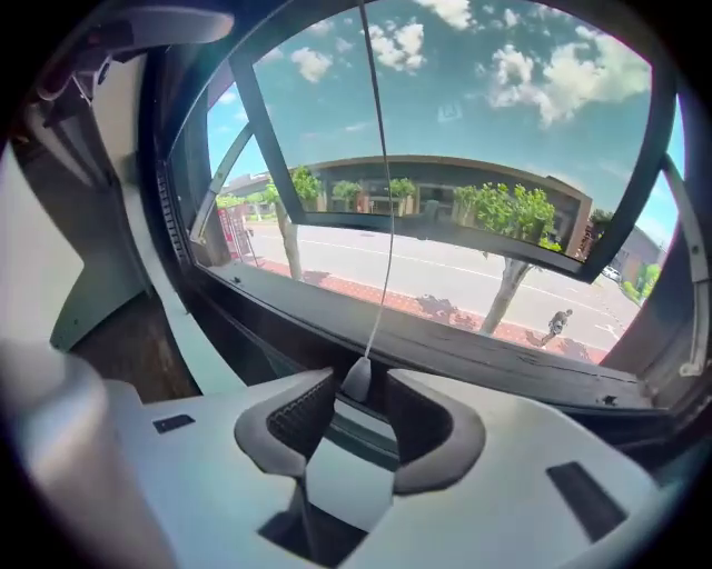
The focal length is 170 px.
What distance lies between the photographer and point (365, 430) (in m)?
0.653

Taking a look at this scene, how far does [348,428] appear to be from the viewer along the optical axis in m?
0.678

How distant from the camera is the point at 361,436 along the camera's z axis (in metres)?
0.645

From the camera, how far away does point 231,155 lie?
0.263 m

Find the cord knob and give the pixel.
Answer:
[356,378]
